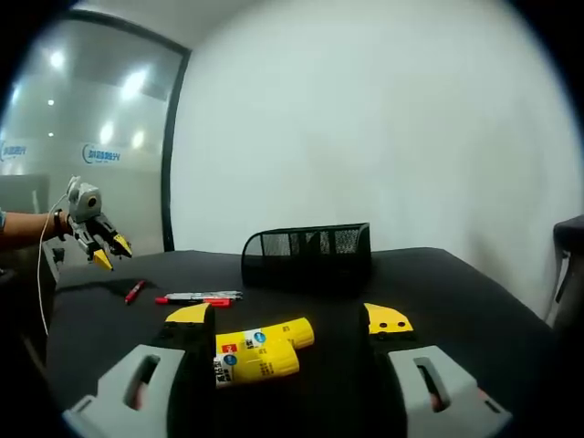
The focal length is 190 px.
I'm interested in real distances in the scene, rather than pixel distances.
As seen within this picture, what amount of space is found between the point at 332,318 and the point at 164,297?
0.27 metres

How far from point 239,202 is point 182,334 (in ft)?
2.30

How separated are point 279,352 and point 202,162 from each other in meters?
0.91

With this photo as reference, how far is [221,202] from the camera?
783mm

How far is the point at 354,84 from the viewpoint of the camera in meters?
0.53

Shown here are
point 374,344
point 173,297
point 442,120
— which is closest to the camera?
point 374,344

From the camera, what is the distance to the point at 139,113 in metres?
0.76

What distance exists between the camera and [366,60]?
1.628 ft

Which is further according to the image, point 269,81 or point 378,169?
point 269,81

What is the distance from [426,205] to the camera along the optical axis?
1.506 feet

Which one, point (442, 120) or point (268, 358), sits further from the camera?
point (442, 120)

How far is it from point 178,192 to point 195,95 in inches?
23.45

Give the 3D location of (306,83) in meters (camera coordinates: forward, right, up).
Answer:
(0.607, 0.062, 0.510)

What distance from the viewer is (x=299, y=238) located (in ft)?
1.19

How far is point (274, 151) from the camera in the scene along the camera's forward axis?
66.9 cm

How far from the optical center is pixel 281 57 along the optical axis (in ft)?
2.12

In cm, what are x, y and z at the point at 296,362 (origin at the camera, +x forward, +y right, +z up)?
(11.3, 0.5, -10.6)

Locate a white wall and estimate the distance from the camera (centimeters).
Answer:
[383,109], 49.6 centimeters
